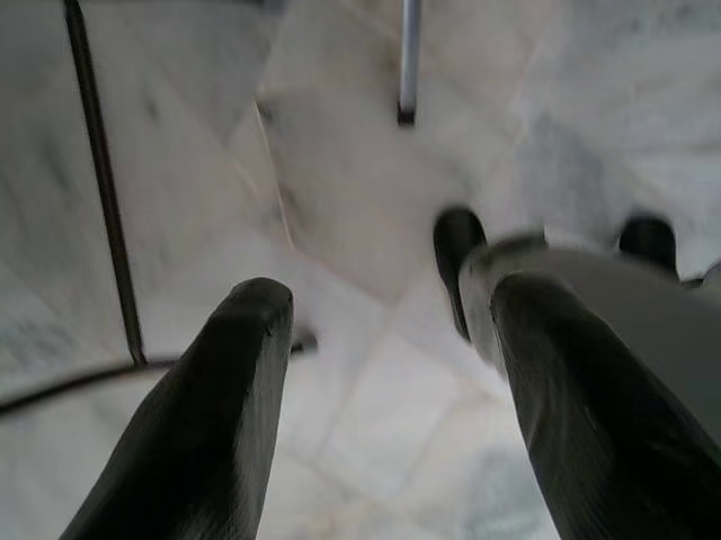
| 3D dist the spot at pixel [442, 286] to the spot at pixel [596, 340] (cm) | 59.1 |
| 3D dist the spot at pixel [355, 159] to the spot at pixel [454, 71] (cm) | 17.7 |
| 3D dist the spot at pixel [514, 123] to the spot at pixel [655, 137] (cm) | 19.5 |
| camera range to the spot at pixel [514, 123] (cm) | 62.1 |
